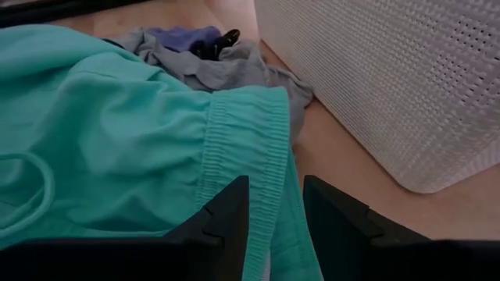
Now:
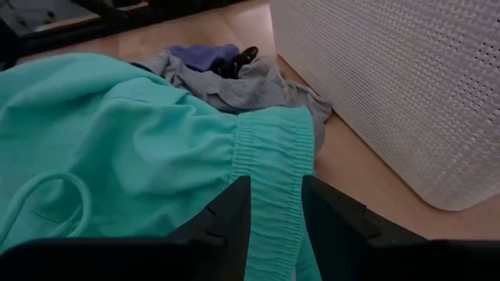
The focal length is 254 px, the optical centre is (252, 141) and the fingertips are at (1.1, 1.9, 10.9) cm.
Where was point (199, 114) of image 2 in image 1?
[171, 91]
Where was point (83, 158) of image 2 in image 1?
[45, 136]
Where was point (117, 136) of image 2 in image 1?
[83, 113]
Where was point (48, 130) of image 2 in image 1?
[4, 107]
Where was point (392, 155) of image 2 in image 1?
[369, 139]
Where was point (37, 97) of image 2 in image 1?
out of view
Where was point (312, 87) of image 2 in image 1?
[294, 72]
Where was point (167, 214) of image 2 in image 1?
[138, 195]
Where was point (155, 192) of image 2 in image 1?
[124, 172]
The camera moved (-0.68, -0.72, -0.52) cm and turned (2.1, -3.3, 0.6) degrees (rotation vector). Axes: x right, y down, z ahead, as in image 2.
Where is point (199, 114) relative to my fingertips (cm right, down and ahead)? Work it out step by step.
Match in image 1: (171, 91)
Lens distortion: small
With the camera's turn undone = (171, 91) rotated by (-2.1, 3.3, -0.6) degrees = (187, 102)
Parallax in x = 187 - 199 = -12 px
Pixels from centre = 187 - 252 = -65 px
Depth = (focal length · move right - pixels from centre · move ahead) / parallax = (254 · (-0.68) - (-65) · (-0.52)) / (-12) = (-172.72 - 33.8) / (-12) = -206.52 / (-12) = 17.2 cm
Right of the camera = (x - centre x) · depth / focal length = (199 - 252) · 17.2 / 254 = -3.6 cm
Down from the camera = (y - centre y) · depth / focal length = (114 - 141) · 17.2 / 254 = -1.8 cm
Offset = (right, down, depth) - fingertips = (-3.6, -1.8, 17.2) - (1.1, 1.9, 10.9) = (-4.7, -3.7, 6.3) cm
Between the fingers? no
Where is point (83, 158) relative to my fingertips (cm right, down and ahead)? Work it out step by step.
Match in image 1: (45, 136)
Lens distortion: small
With the camera's turn undone = (45, 136) rotated by (-2.1, 3.3, -0.6) degrees = (68, 147)
Parallax in x = 68 - 83 = -15 px
Pixels from centre = 68 - 252 = -184 px
Depth = (focal length · move right - pixels from centre · move ahead) / parallax = (254 · (-0.68) - (-184) · (-0.52)) / (-15) = (-172.72 - 95.68) / (-15) = -268.4 / (-15) = 17.9 cm
Right of the camera ≈ -12.1 cm
Down from the camera ≈ 1.2 cm
Offset = (right, down, depth) - fingertips = (-12.1, 1.2, 17.9) - (1.1, 1.9, 10.9) = (-13.2, -0.7, 7.0) cm
Between the fingers? no
